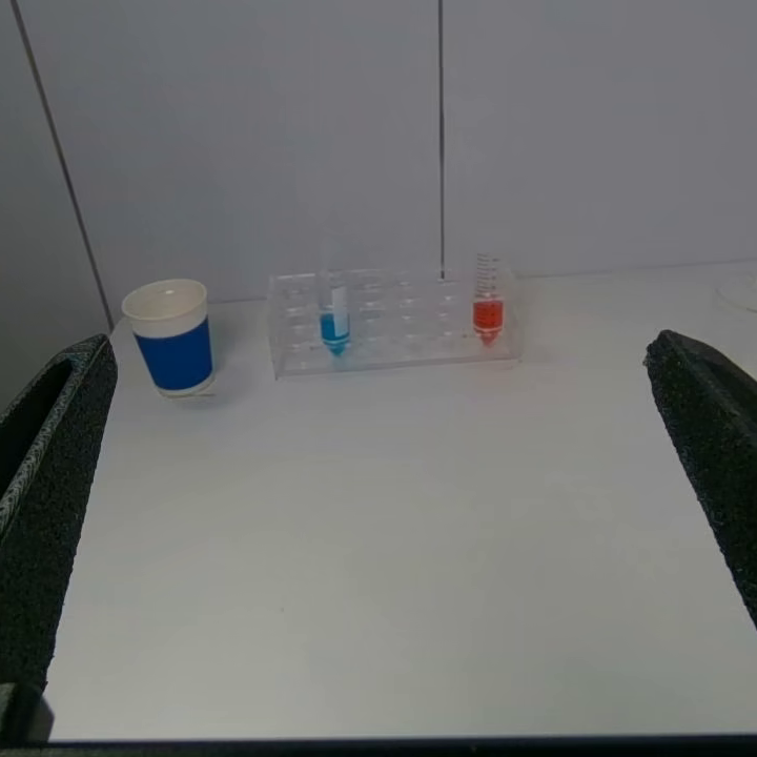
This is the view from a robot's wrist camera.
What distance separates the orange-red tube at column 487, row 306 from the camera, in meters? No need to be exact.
0.66 m
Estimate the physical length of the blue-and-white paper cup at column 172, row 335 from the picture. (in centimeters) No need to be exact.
11 cm
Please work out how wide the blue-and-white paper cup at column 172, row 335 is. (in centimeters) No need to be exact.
7 cm
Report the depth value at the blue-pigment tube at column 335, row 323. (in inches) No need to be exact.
25 in
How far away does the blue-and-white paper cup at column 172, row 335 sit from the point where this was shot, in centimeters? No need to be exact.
60 cm
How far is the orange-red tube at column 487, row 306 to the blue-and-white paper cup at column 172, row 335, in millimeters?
297 mm
